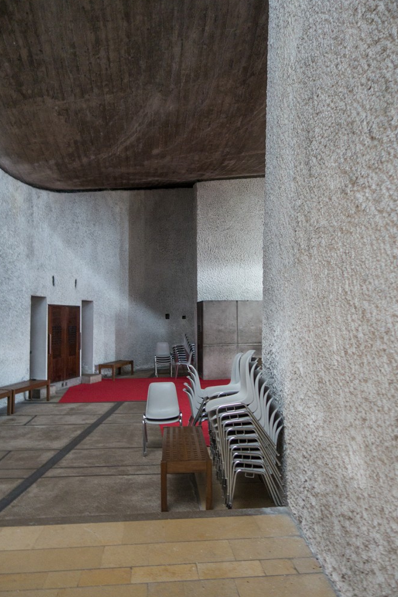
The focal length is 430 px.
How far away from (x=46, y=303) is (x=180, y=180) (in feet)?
11.5

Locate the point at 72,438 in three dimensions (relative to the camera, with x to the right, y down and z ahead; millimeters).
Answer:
(-1472, 1632, 5036)

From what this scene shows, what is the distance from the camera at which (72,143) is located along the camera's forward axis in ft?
20.3

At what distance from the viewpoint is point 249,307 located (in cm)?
913

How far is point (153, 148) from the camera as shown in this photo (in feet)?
22.0

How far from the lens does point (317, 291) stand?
202cm

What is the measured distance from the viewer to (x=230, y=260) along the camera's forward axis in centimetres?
957

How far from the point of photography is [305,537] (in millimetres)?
2150

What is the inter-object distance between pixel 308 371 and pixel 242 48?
165 inches

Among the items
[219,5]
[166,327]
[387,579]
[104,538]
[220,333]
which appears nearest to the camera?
[387,579]

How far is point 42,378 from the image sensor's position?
8114 millimetres

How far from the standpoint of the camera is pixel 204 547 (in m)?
2.04

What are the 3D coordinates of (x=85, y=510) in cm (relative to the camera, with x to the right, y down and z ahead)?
(-81, 151, 308)

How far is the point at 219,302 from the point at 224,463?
603 cm

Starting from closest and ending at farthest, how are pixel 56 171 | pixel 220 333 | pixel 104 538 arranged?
pixel 104 538 < pixel 56 171 < pixel 220 333

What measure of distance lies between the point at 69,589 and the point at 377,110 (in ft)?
6.85

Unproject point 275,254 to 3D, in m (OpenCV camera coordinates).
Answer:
(0.55, -0.32, 3.10)

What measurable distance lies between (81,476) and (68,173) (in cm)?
512

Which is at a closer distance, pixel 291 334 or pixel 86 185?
pixel 291 334

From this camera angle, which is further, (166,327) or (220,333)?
(166,327)

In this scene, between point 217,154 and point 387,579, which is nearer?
point 387,579

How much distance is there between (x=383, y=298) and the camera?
1.32 m

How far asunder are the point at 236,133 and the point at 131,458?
15.8ft
